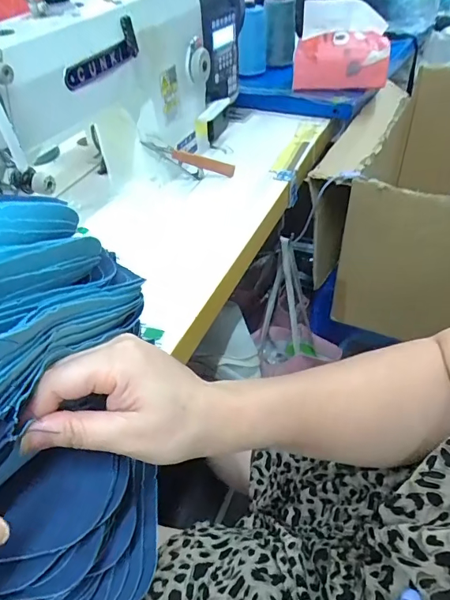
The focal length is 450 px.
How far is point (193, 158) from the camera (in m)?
0.628
